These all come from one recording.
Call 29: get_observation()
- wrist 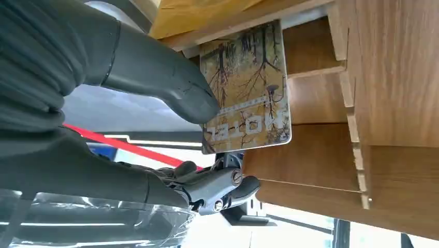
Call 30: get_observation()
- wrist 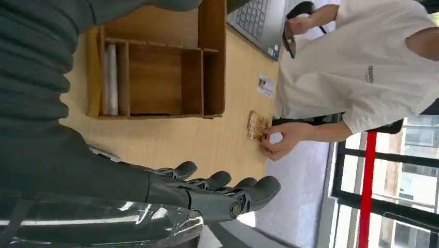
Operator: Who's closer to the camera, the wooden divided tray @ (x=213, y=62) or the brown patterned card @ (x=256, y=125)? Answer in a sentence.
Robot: Comparing the wooden divided tray @ (x=213, y=62) and the brown patterned card @ (x=256, y=125), the smaller distance from the camera belongs to the wooden divided tray.
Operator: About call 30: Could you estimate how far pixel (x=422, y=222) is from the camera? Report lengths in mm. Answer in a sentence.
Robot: The distance between the lens and pixel (x=422, y=222) is 2598 mm.
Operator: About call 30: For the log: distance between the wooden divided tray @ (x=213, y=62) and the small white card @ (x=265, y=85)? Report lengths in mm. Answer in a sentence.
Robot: The Euclidean distance from the wooden divided tray @ (x=213, y=62) to the small white card @ (x=265, y=85) measures 362 mm.
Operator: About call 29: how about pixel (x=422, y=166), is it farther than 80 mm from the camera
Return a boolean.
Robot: True
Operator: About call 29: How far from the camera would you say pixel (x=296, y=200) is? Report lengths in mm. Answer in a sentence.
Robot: The z-distance from the camera to pixel (x=296, y=200) is 214 mm.
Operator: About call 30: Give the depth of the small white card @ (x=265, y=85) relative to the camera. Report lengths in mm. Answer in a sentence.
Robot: In camera coordinates, the small white card @ (x=265, y=85) has a depth of 673 mm.
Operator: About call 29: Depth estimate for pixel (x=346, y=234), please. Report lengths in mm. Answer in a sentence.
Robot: In camera coordinates, pixel (x=346, y=234) has a depth of 2935 mm.
